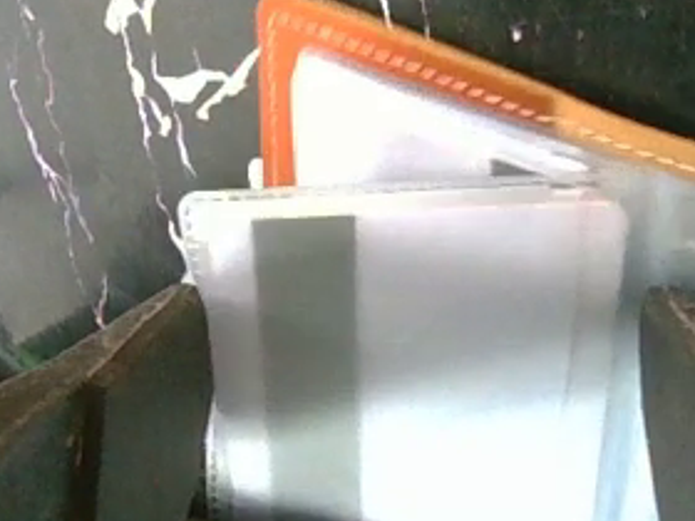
In camera coordinates, the spot at pixel (x=140, y=55) has a depth of 0.217 m.
Checking the spot at pixel (x=678, y=274) against the spot at pixel (x=23, y=477), the one with less depth is the spot at pixel (x=23, y=477).
From the look of it, the spot at pixel (x=299, y=489) is 0.159 m from the camera.
The camera is separated from the spot at pixel (x=405, y=284) by 0.147 m.
The spot at pixel (x=162, y=472) sits 0.136 m from the camera.
